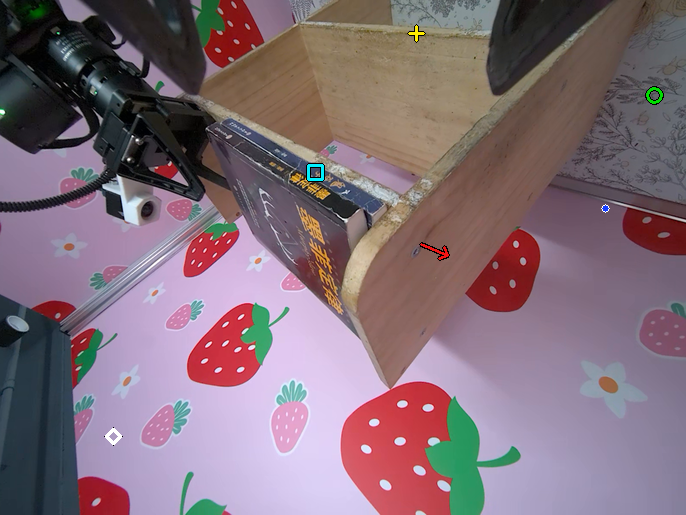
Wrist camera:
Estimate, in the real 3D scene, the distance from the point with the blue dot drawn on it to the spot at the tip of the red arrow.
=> 45.9 centimeters
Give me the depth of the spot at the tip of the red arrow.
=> 24.7 centimeters
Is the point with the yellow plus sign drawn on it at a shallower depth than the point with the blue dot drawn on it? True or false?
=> true
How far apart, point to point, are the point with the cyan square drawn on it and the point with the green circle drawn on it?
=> 47.9 centimeters
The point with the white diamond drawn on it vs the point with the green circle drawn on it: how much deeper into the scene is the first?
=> 19.2 centimeters
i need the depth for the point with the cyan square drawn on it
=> 20.2 centimeters
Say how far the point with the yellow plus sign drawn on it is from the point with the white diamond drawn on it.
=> 78.9 centimeters
